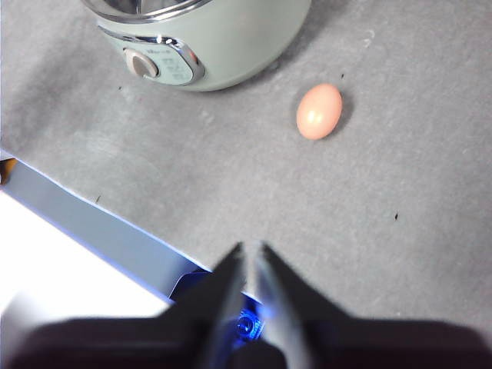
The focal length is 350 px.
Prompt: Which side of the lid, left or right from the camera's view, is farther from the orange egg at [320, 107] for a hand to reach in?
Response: left

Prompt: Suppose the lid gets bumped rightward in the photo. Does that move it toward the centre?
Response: yes

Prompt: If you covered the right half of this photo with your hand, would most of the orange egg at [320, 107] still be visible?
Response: no

